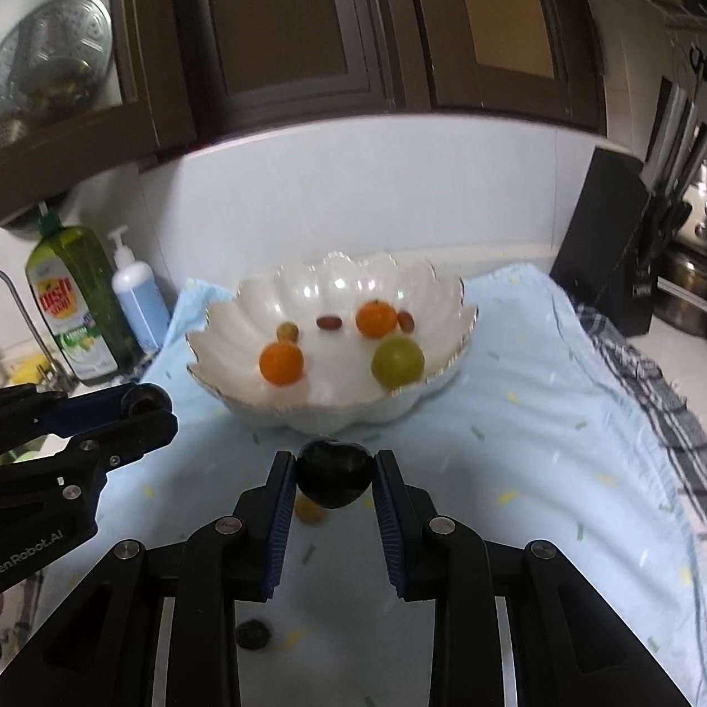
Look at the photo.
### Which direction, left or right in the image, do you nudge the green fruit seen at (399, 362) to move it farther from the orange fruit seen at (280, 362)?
right

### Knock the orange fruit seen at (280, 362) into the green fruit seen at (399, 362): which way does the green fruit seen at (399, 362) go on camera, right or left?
right

